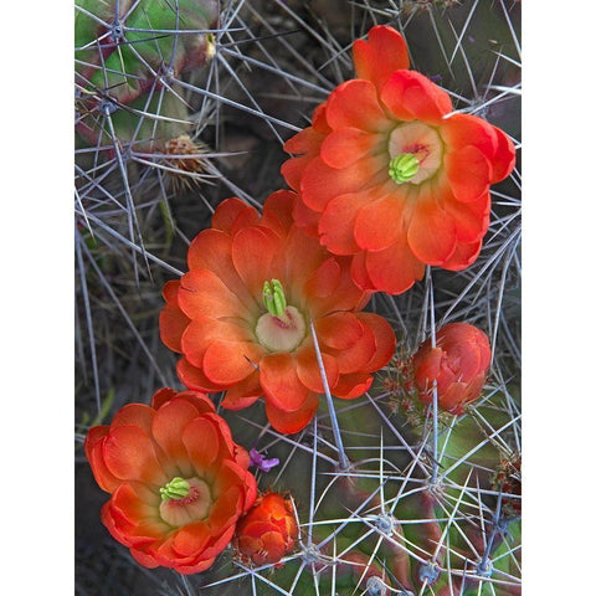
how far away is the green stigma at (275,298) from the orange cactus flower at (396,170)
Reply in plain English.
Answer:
Measured point to point, the orange cactus flower at (396,170) and the green stigma at (275,298) are 38 millimeters apart.
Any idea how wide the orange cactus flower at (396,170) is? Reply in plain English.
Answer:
The span of the orange cactus flower at (396,170) from edge to edge is 53 millimeters.
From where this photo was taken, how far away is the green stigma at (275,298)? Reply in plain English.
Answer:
The green stigma at (275,298) lies at roughly 343 millimeters from the camera.
